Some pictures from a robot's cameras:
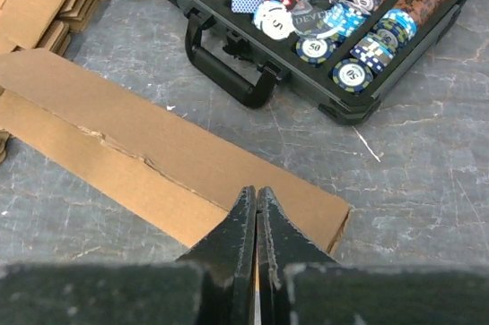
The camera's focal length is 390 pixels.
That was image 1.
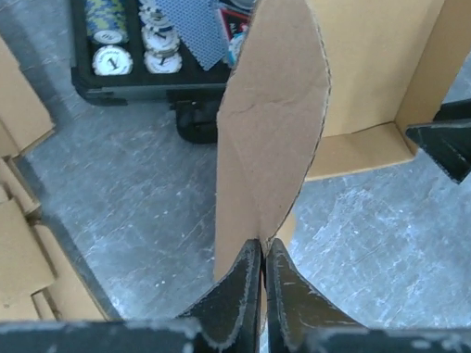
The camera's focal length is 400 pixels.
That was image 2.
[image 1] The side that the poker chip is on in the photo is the right.
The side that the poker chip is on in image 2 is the left.
